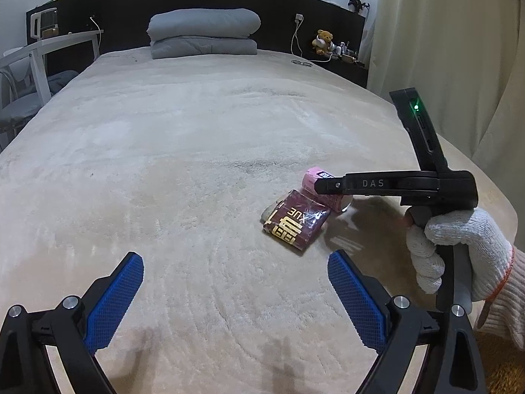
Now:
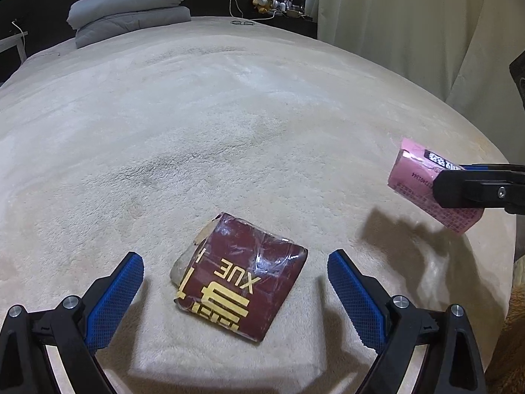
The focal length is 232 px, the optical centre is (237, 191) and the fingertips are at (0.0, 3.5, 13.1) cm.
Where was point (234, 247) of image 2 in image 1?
[298, 203]
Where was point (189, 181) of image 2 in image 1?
[271, 176]
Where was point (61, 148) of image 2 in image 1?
[183, 139]
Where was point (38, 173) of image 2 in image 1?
[169, 150]
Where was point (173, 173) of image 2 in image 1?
[263, 170]
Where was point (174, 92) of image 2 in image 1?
[258, 122]
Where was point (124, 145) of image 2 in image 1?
[235, 148]
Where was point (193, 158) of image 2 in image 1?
[274, 164]
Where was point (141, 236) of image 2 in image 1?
[244, 197]
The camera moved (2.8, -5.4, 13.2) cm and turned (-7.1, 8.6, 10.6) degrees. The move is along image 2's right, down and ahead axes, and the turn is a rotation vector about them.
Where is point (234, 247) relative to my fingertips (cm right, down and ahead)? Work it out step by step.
Match in image 1: (298, 203)
Lens distortion: small
Corrected for the turn = (298, 203) rotated by (7.1, -8.6, -10.6) degrees = (261, 166)
Disparity in y = 166 - 247 = -81 px
Pixels from centre = 166 - 191 = -25 px
Depth = (focal length * move down - pixels from centre * move ahead) / disparity = (232 * (-5.4) - (-25) * 13.2) / (-81) = (-1252.8 - (-330)) / (-81) = -922.8 / (-81) = 11.4 cm
Right of the camera = (x - centre x) * depth / focal length = (234 - 237) * 11.4 / 232 = -0.1 cm
Down from the camera = (y - centre y) * depth / focal length = (247 - 191) * 11.4 / 232 = 2.8 cm
From the fingertips = (right, down, depth) - fingertips = (-0.1, 2.8, 11.4) - (0.0, 3.5, 13.1) = (-0.1, -0.7, -1.7) cm
Between the fingers? maybe
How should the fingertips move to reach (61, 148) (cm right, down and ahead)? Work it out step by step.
Match in image 1: (183, 139)
Lens distortion: too large to triangulate
Depth ≈ 18.6 cm
Right of the camera ≈ -18.1 cm
Down from the camera ≈ -4.4 cm
From the fingertips = (right, down, depth) - fingertips = (-18.1, -4.4, 18.6) - (0.0, 3.5, 13.1) = (-18.1, -7.9, 5.5) cm
Between the fingers? no
